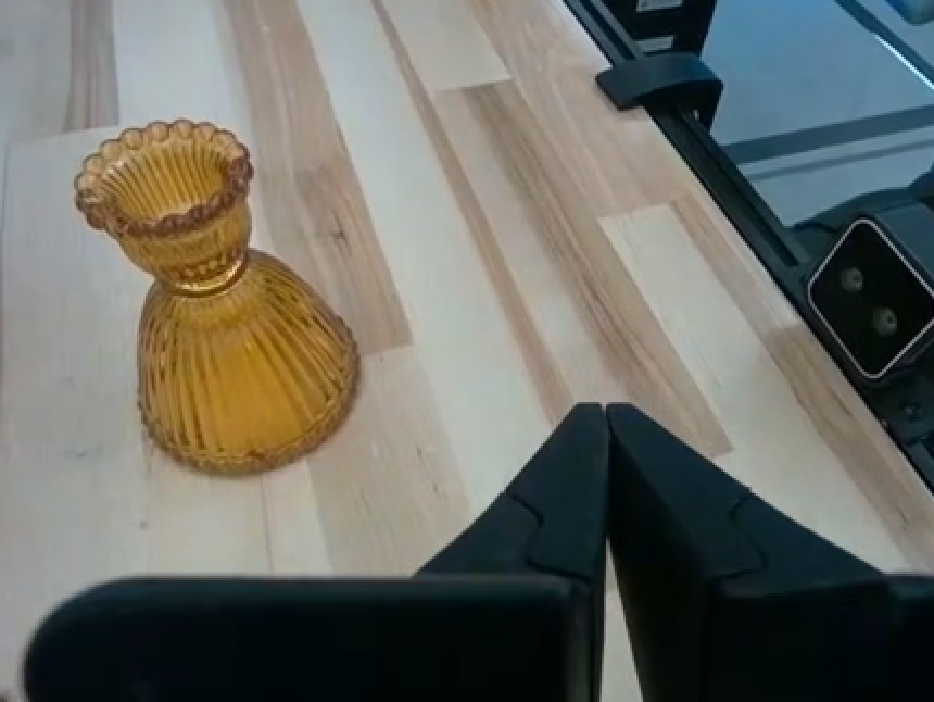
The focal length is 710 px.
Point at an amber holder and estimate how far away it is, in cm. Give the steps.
Pixel: (213, 333)
Edge pixels: (170, 123), (275, 468)
Span in the image = sqrt((275 - 170)^2 + (468 - 123)^2) = 361 px
True span ≈ 10.8 cm
Depth = focal length * true span / span in the image = 710 * 10.8 / 361 = 21.2 cm
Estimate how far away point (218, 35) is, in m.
0.369
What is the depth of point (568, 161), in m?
0.329
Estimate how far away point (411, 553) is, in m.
0.214
